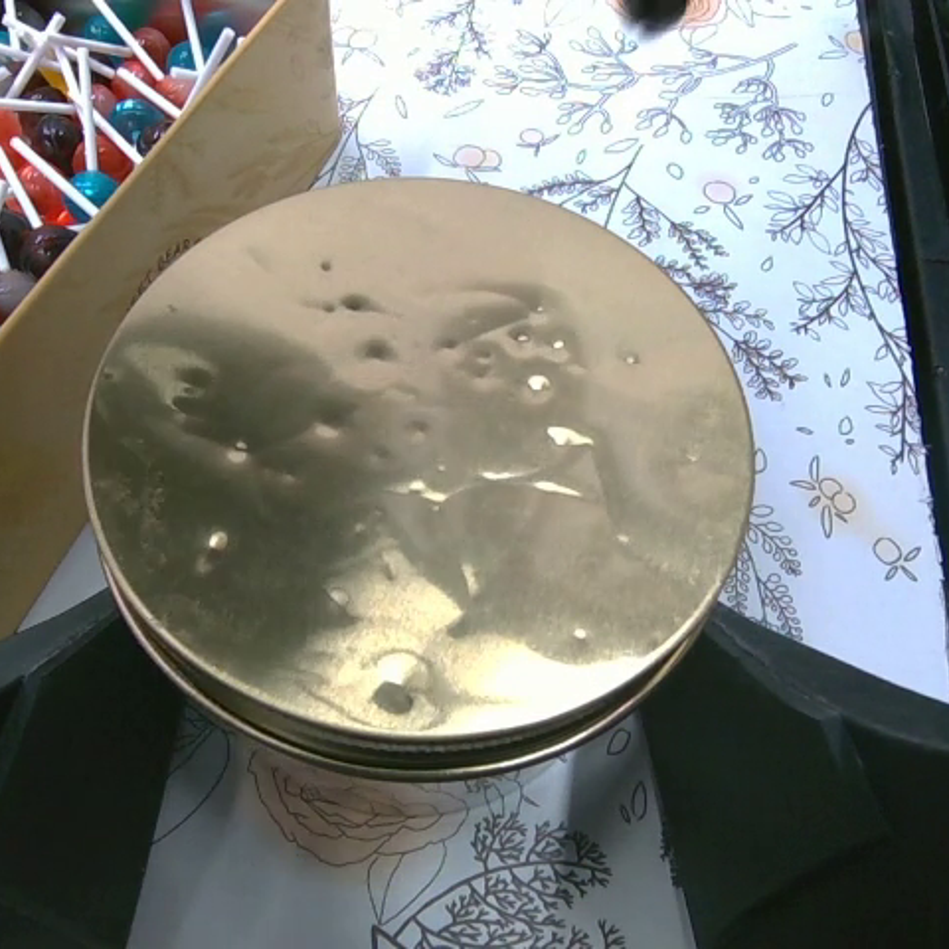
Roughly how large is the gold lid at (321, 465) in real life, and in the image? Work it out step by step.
Actual size ≈ 7.6 cm
Endpoints: (87, 465), (750, 465)
Size in pixels = 750 - 87 = 663 px
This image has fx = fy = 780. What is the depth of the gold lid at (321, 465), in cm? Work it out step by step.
Distance from the camera = focal length × actual size / size in pixels = 780 × 7.6 / 663 = 8.9 cm
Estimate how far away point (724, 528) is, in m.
0.09
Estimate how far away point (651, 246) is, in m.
0.20
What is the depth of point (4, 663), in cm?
9.0
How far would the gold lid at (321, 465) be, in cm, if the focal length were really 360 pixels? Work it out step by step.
Distance from the camera = focal length × actual size / size in pixels = 360 × 7.6 / 663 = 4.1 cm
